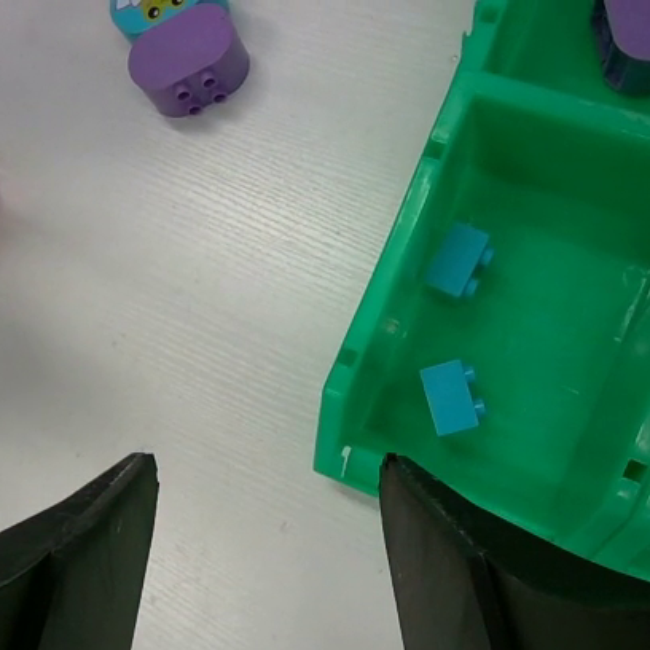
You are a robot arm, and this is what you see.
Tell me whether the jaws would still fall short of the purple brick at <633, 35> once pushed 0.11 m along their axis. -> Yep.
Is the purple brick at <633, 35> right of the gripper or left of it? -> Confirmed: right.
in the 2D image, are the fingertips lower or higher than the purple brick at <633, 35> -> The fingertips are lower in the 2D image.
